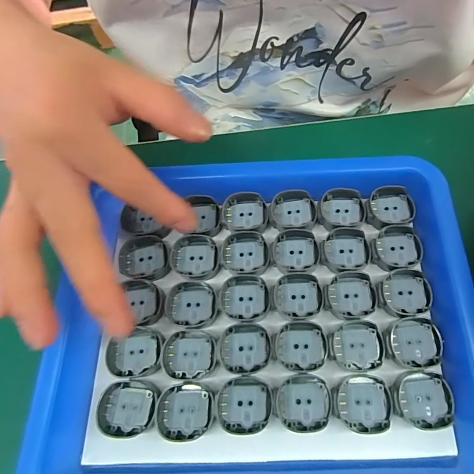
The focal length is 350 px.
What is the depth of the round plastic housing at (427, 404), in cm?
16.8
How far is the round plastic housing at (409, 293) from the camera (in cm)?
19.2
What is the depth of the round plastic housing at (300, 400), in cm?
17.2
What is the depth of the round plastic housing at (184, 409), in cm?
17.2
